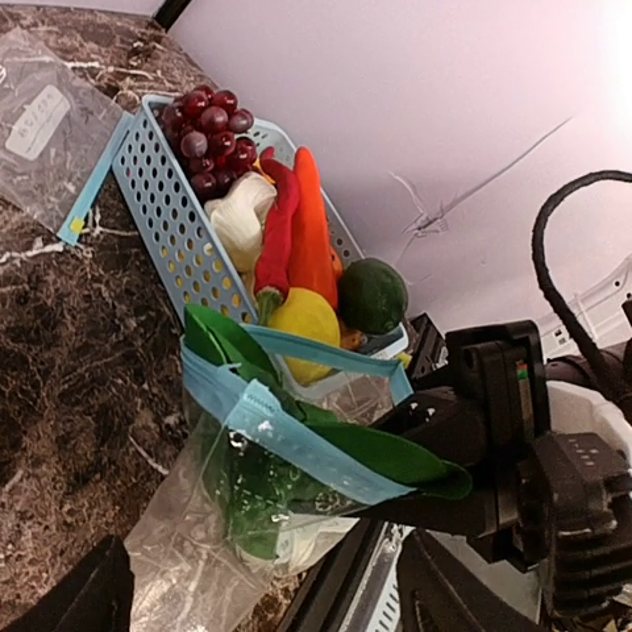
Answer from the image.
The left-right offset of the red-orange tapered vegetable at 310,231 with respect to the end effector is 4.4 cm to the right.
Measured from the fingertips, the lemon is 23.5 cm away.
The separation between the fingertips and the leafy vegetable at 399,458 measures 5.5 cm.
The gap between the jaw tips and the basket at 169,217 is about 30.3 cm.
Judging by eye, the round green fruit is 39.9 cm from the camera.
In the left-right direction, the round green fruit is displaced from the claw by 10.1 cm to the right.
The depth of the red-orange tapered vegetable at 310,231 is 39.9 cm.
